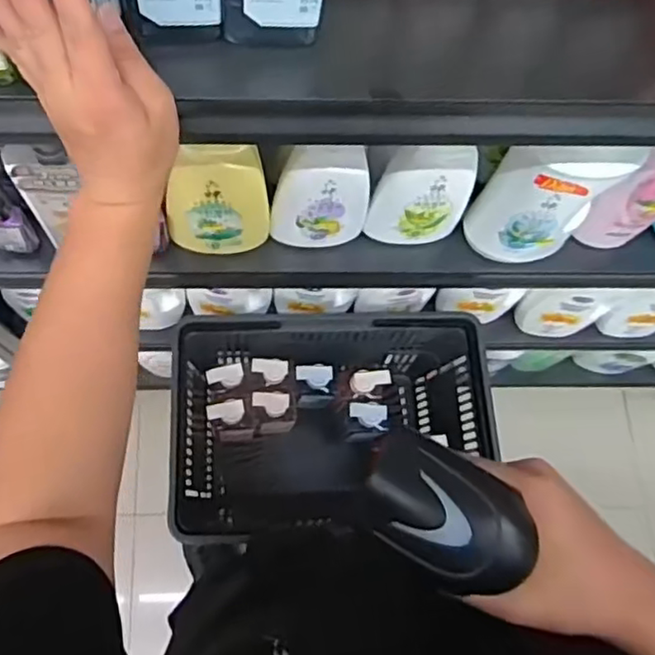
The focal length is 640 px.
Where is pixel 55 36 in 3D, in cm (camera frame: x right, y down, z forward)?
(-15.0, -16.1, 32.9)

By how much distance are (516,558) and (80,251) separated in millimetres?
316

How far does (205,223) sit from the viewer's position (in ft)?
2.240

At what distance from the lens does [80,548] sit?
1.263 feet

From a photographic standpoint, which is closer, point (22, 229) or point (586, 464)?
point (22, 229)

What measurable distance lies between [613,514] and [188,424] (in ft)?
4.180

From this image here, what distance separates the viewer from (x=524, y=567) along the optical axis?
37.5cm

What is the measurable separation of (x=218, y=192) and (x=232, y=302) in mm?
413

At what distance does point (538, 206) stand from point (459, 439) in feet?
1.525

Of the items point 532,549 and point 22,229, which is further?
point 22,229

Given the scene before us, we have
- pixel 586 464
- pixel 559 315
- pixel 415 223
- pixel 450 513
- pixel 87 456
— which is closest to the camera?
pixel 450 513

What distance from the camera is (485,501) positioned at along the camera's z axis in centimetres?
36.4

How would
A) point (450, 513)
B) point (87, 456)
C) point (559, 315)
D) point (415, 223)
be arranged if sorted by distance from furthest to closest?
point (559, 315), point (415, 223), point (87, 456), point (450, 513)

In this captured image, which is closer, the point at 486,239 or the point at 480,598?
the point at 480,598

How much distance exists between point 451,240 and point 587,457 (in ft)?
3.980

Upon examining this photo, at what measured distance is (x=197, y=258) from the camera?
2.556 ft

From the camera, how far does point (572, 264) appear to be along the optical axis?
864 millimetres

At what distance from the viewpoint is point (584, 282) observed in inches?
35.84

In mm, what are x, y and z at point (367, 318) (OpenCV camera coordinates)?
(60, -17, 1025)

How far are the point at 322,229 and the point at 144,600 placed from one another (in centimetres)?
110.3

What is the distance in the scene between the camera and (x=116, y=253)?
0.408m

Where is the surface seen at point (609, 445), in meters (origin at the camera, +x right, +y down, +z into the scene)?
(0.707, 0.293, 1.739)

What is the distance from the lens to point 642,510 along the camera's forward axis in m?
1.677
